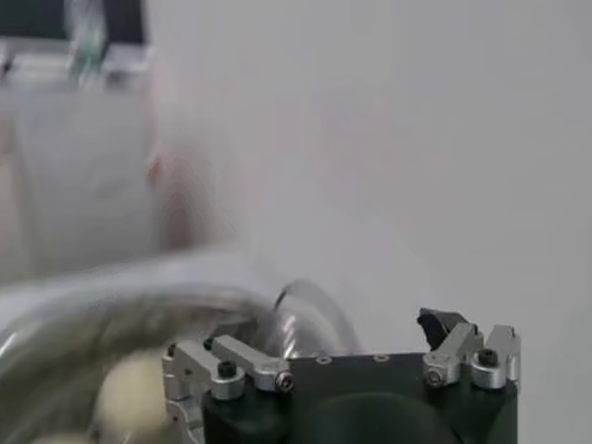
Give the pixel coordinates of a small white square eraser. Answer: Small white square eraser not found.
I need the actual distance from pixel (551, 128) to pixel (220, 194), not the on-screen one. Answer: 784 millimetres.
depth from camera for the baozi near (129, 387) Answer: 380 millimetres.
Who is nearer to the camera, pixel (323, 267) or pixel (351, 104)? Answer: Pixel (351, 104).
